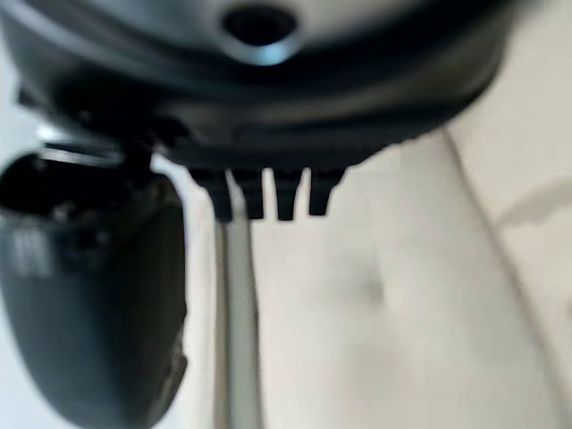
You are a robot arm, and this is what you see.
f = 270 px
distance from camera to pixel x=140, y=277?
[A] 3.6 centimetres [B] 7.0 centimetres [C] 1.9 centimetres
[B] 7.0 centimetres
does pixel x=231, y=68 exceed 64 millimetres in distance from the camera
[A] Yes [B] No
[B] No
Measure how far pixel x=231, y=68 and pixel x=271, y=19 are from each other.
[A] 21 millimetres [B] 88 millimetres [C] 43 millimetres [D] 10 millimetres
[D] 10 millimetres
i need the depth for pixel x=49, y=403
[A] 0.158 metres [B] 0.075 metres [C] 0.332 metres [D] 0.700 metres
[B] 0.075 metres
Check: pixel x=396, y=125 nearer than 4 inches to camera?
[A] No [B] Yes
[B] Yes
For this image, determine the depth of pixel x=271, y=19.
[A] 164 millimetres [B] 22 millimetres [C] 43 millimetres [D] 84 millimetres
[C] 43 millimetres
